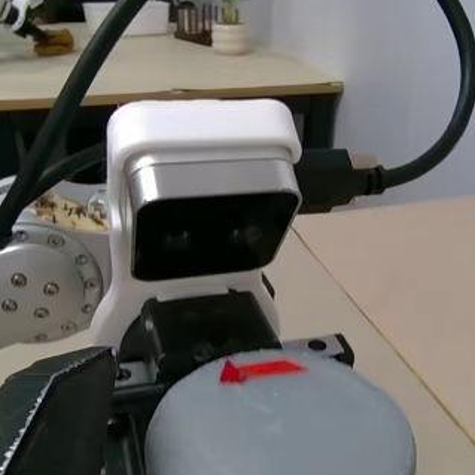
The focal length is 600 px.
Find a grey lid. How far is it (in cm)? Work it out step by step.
Pixel: (277, 456)
Opposite edges: (148, 463), (414, 463)
Apparent size = 414 − 148 = 266 px
Actual size ≈ 4.3 cm
Distance = focal length × actual size ÷ apparent size = 600 × 4.3 ÷ 266 = 9.7 cm
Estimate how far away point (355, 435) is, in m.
0.10
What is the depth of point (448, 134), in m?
0.18
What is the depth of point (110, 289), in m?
0.17
